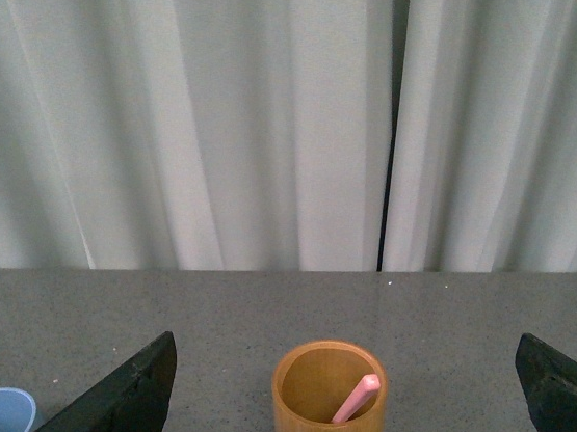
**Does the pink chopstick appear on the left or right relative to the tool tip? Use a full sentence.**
From the hand's current position, the pink chopstick is to the right.

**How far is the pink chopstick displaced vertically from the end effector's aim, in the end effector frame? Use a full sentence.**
Measured in the wrist cam image, the pink chopstick's vertical distance from the end effector's aim line is 8.5 cm down.

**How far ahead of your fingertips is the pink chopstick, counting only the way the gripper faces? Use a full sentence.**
Moving straight along its axis, the tool tip reaches the level of the pink chopstick after 6.1 cm.

